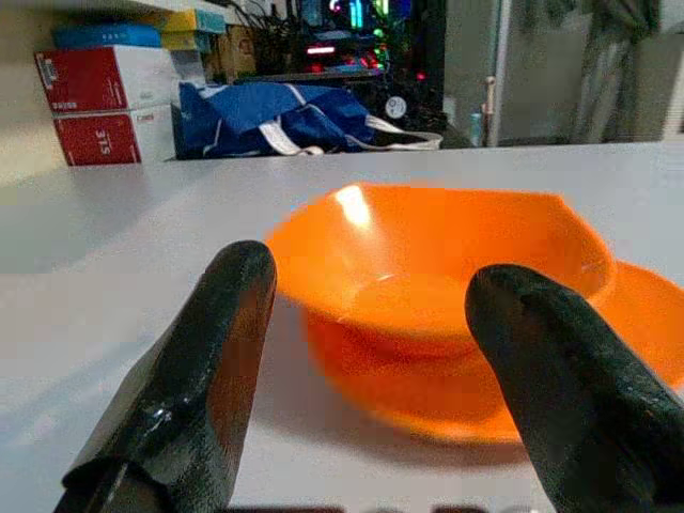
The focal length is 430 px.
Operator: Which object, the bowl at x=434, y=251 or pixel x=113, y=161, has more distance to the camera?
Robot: Pixel x=113, y=161 lies farther out.
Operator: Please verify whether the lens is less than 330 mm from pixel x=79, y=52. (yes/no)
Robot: no
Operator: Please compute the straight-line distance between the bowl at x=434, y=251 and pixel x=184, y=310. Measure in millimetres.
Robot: Looks like 240 mm.
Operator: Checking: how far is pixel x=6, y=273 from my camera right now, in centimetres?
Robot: Roughly 37.0 cm from the viewpoint.
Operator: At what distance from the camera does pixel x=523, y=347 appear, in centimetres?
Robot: Approximately 7.9 cm.
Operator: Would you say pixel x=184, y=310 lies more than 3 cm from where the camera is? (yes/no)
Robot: yes
